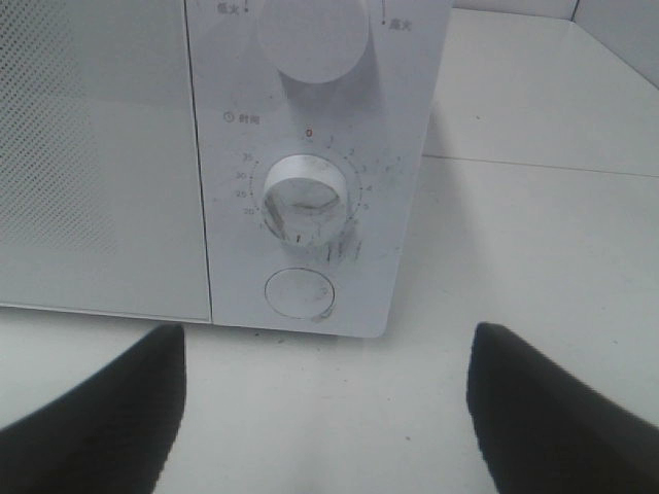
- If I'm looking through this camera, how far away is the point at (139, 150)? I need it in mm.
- 218 mm
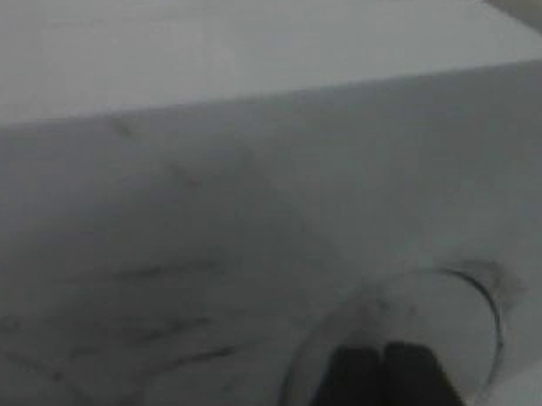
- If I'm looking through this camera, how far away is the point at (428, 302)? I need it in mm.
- 120 mm
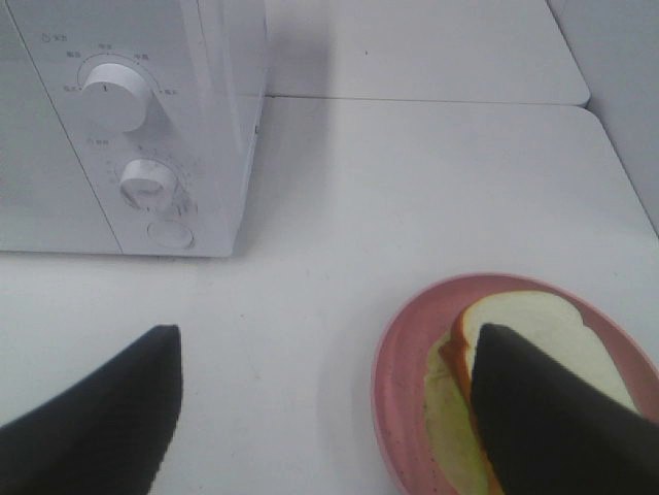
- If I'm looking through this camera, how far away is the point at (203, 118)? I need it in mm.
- 325 mm
